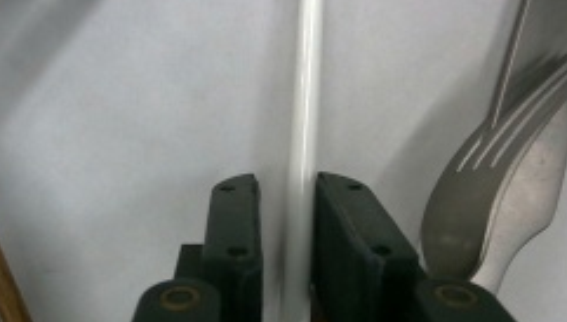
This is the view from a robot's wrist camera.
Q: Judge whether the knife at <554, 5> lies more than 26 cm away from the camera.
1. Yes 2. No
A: 2.
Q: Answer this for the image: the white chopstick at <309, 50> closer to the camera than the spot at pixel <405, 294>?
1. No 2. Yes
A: 1.
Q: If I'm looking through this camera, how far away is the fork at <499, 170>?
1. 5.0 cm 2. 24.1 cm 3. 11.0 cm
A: 3.
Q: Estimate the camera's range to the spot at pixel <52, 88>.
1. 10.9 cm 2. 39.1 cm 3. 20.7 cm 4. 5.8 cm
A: 1.
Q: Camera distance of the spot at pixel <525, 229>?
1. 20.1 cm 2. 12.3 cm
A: 2.
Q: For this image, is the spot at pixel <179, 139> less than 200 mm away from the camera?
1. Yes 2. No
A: 1.
